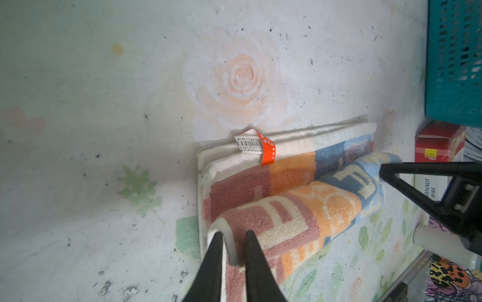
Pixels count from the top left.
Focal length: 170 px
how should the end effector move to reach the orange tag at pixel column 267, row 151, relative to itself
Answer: The orange tag at pixel column 267, row 151 is 2.9cm to the right, 1.9cm up and 6.4cm forward.
